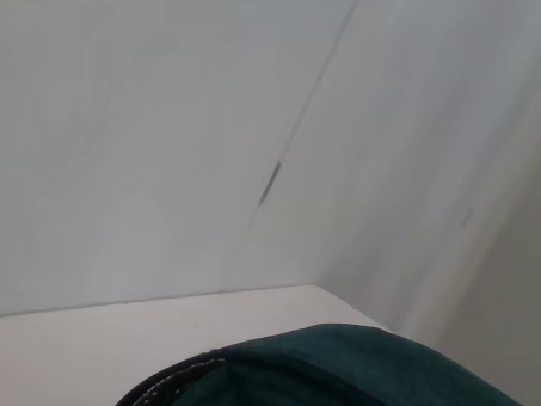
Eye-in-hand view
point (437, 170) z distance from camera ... 102.8 centimeters
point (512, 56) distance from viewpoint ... 105.3 centimeters
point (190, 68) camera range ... 50.7 centimeters
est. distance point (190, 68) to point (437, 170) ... 59.8 centimeters
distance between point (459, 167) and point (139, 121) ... 72.1 centimeters
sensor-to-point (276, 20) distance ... 56.0 centimeters
